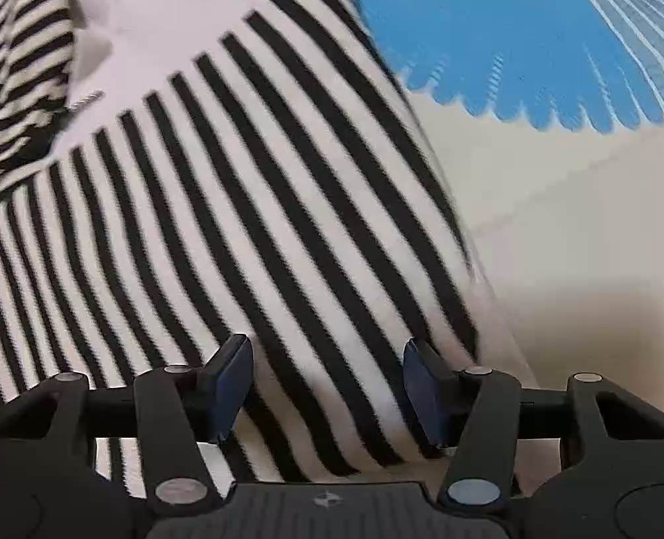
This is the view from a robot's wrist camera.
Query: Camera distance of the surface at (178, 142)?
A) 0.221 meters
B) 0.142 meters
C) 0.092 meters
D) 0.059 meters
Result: A
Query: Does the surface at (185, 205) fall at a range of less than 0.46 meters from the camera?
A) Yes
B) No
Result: A
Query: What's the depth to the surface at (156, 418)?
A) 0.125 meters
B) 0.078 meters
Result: B
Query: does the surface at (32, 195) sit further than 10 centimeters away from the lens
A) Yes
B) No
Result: A
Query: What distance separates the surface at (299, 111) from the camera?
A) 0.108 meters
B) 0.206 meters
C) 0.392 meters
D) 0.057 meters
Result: B
